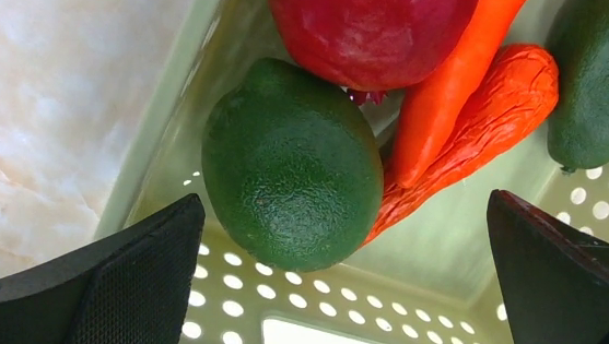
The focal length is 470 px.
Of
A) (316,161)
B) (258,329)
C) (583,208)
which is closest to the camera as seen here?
(316,161)

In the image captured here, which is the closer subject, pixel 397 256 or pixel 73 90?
pixel 73 90

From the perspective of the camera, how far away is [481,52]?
0.177 metres

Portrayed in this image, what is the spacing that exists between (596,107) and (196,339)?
0.583 feet

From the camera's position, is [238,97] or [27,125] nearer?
[238,97]

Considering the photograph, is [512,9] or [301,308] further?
[301,308]

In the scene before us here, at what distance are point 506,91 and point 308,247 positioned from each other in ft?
0.341

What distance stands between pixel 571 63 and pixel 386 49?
0.099 metres

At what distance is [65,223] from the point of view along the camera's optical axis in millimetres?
219

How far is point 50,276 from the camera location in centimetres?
8.9

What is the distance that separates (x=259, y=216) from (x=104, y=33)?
9.9 cm

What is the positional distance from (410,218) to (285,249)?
9.8 cm

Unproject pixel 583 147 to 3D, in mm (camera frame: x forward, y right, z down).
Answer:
(193, 121, -10)

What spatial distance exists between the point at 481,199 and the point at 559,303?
15.5cm

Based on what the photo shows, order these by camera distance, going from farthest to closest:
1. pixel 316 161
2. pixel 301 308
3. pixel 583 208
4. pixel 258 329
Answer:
1. pixel 583 208
2. pixel 301 308
3. pixel 258 329
4. pixel 316 161

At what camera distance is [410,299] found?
250 millimetres

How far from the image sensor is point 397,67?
0.146 metres

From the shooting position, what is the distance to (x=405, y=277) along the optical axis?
0.256 m

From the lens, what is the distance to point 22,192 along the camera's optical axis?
21.1 centimetres

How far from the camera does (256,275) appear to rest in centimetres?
20.8

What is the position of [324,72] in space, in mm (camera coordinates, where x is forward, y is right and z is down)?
(151, 7, -32)

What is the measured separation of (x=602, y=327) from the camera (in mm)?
79

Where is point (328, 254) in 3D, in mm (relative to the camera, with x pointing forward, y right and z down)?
(171, 9, 29)
